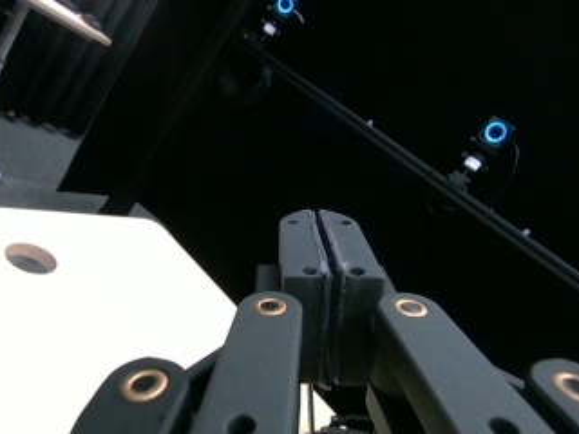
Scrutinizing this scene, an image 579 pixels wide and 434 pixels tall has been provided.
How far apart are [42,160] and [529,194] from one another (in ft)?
7.06

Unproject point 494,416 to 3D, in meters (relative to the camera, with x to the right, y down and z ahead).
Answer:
(0.025, 0.024, 0.048)

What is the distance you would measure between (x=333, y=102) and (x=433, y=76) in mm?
324

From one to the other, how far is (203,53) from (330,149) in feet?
2.05

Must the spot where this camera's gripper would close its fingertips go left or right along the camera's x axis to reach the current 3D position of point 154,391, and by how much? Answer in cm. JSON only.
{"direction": "left", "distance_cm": 2.5}

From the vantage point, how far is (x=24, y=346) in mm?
308

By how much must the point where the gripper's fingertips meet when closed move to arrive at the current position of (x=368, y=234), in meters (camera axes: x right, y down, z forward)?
(0.257, 0.050, 1.217)

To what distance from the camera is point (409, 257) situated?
1.27 metres

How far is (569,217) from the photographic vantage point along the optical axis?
1106mm

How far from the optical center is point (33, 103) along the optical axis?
2.16m

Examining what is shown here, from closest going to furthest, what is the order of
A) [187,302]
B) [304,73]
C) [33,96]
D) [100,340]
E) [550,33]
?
[100,340] < [187,302] < [550,33] < [304,73] < [33,96]

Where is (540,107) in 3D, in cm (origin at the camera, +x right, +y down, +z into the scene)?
(72.5, -31.7, 114.7)

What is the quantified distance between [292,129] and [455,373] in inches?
57.22

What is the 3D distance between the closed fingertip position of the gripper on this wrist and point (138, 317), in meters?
0.37

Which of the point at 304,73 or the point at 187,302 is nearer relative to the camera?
the point at 187,302

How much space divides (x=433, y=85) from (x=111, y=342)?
1.22 metres

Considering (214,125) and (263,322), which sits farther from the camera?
(214,125)

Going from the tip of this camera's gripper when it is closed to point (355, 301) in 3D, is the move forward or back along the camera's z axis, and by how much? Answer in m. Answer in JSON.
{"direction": "back", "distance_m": 0.034}

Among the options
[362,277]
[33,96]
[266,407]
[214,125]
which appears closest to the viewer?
[266,407]

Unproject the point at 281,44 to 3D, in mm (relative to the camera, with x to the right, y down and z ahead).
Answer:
(-32, -659, 1495)

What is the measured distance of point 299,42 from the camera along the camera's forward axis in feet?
4.81

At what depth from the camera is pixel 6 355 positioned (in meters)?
0.29

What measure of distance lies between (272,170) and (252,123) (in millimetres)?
212

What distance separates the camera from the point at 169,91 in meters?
1.53

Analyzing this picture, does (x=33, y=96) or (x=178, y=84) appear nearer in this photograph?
(x=178, y=84)

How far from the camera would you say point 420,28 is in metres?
1.29

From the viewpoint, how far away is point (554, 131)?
1.13m
